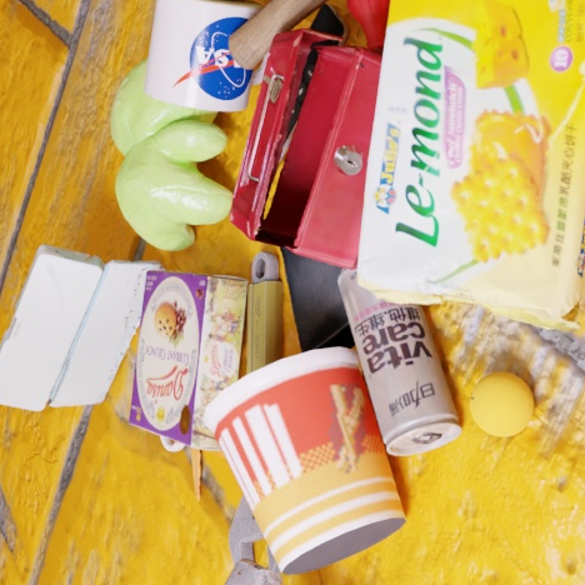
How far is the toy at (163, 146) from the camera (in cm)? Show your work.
Edge pixels: (145, 62), (164, 250)
Physical size ≈ 18.1 cm
Apparent size = sqrt((164 - 145)^2 + (250 - 62)^2) = 189 px
Focal length ≈ 1150 px
Distance from the camera = focal length * physical size / apparent size = 1150 * 18.1 / 189 = 110.1 cm
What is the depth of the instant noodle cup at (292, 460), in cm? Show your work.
Edge pixels: (268, 364), (360, 551)
Physical size ≈ 15.0 cm
Apparent size = sqrt((360 - 268)^2 + (551 - 364)^2) = 208 px
Distance from the camera = focal length * physical size / apparent size = 1150 * 15.0 / 208 = 82.9 cm
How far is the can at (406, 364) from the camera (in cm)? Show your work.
Edge pixels: (354, 272), (410, 455)
Physical size ≈ 13.5 cm
Apparent size = sqrt((410 - 354)^2 + (455 - 272)^2) = 191 px
Distance from the camera = focal length * physical size / apparent size = 1150 * 13.5 / 191 = 81.3 cm
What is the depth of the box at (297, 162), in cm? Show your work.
Edge pixels: (326, 35), (291, 251)
Physical size ≈ 16.1 cm
Apparent size = sqrt((326 - 291)^2 + (251 - 35)^2) = 219 px
Distance from the camera = focal length * physical size / apparent size = 1150 * 16.1 / 219 = 84.5 cm
